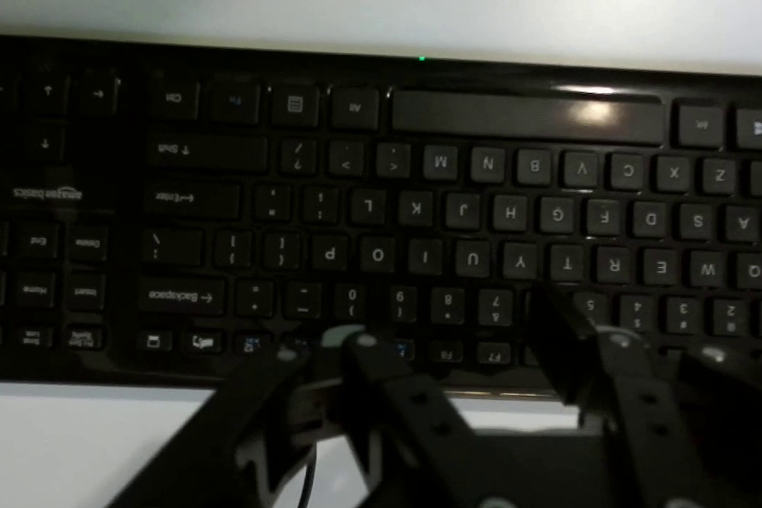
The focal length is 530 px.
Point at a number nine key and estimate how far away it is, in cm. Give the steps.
Location: (403, 305)
Endpoints: (404, 286), (404, 322)
Span in the image = 322 - 286 = 36 px
True span: about 1.4 cm
Depth = focal length * true span / span in the image = 530 * 1.4 / 36 = 20.6 cm
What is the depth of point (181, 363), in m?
0.205
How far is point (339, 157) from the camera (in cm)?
20.7
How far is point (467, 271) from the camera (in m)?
0.207
